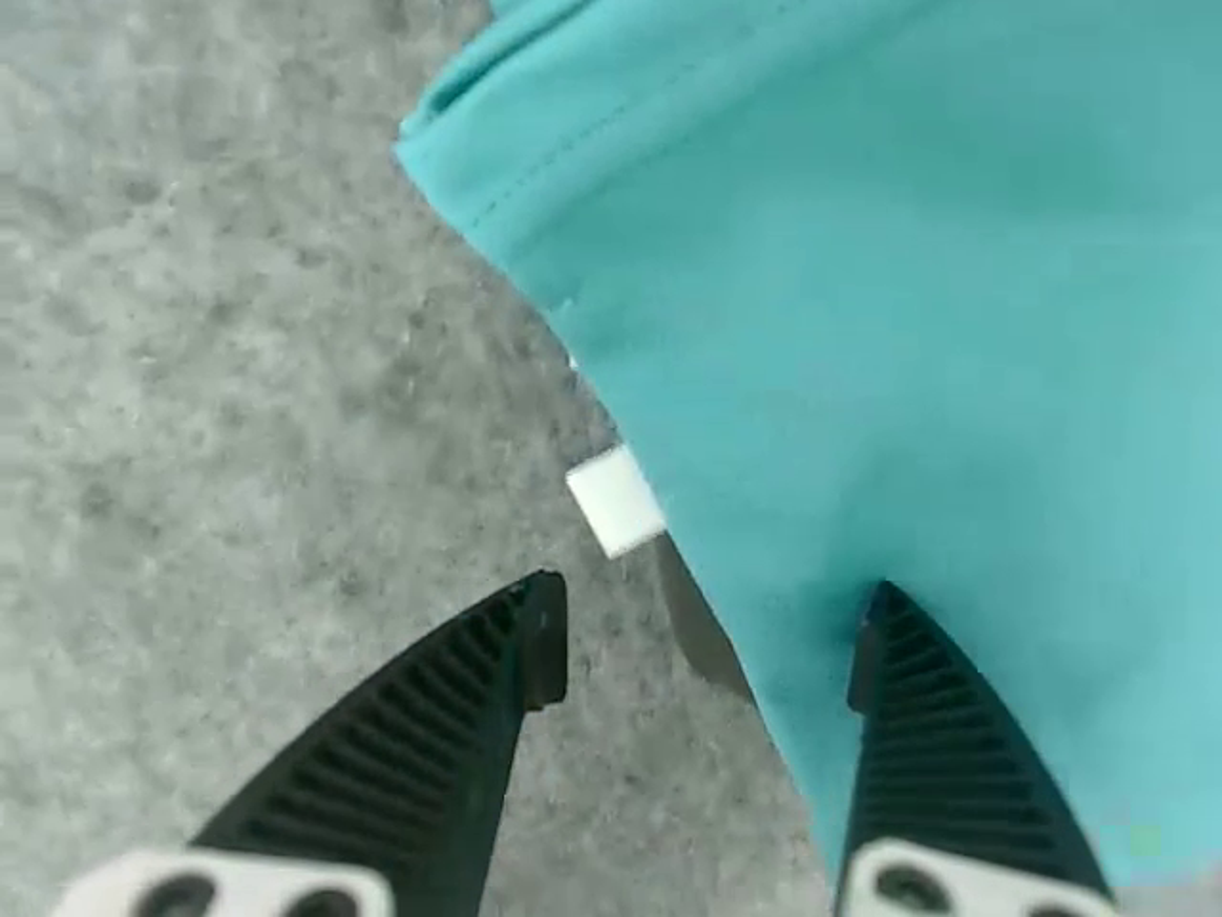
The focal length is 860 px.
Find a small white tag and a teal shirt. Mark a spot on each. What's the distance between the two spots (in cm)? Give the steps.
Small white tag: pixel (615, 501), depth ≈ 15.9 cm
Teal shirt: pixel (860, 287), depth ≈ 12.8 cm
Gap in the image plane ≈ 5.0 cm
Depth gap = 15.9 − 12.8 = 3.1 cm
Straight-line distance = √(gap in the image plane² + depth gap²) = √(5.0² + 3.1²) = 5.9 cm
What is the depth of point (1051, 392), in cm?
13.6
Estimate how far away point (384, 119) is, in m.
0.14
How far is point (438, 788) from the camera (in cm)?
8.8
